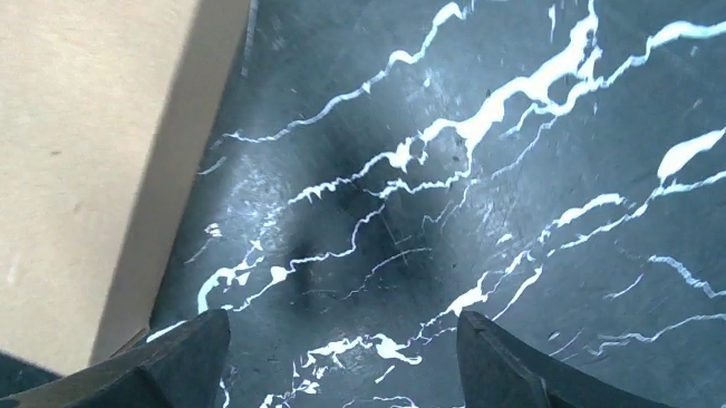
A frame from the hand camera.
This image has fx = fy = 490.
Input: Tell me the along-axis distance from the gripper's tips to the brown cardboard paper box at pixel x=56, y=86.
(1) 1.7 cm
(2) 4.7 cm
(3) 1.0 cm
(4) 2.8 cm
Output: (2) 4.7 cm
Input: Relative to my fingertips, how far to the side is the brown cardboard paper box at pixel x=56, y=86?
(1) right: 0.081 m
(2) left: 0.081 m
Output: (2) left: 0.081 m
